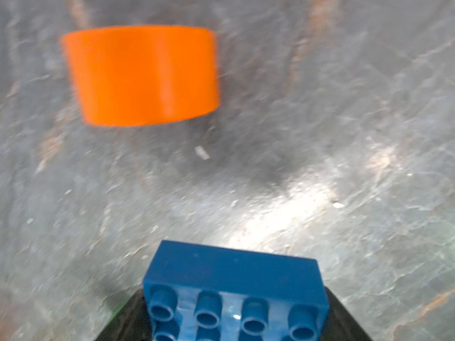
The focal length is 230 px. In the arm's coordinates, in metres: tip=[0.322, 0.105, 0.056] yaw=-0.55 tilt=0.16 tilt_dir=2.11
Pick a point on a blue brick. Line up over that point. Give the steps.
Blue brick: pixel (232, 270)
Going straight down, the gripper lands at: (234, 300)
Error right in the picture ≈ 0.000 m
Error up in the picture ≈ 0.020 m
Picture right, in the arm's axes = (cos(yaw), sin(yaw)) = (cos(-0.55), sin(-0.55)) = (0.853, -0.523)
Picture up, in the arm's axes = (-sin(yaw), cos(yaw)) = (0.523, 0.853)
Move = error right × picture right + error up × picture up = 0.000 × (0.853, -0.523) + 0.020 × (0.523, 0.853) = (0.010, 0.017) m
New position = tip + move = (0.322, 0.105) + (0.010, 0.017) = (0.332, 0.122) m
Distance to move = √(0.010² + 0.017²) = 0.01972 m
Already lined up (within 0.02 m)? 0.01972 < 0.02, so yes
